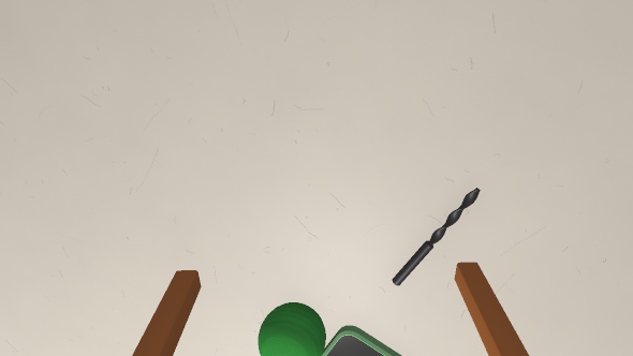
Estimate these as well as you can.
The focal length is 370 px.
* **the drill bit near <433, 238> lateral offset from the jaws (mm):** 57 right
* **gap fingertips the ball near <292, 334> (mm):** 82
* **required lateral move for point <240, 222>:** left
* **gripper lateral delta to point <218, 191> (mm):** 66 left
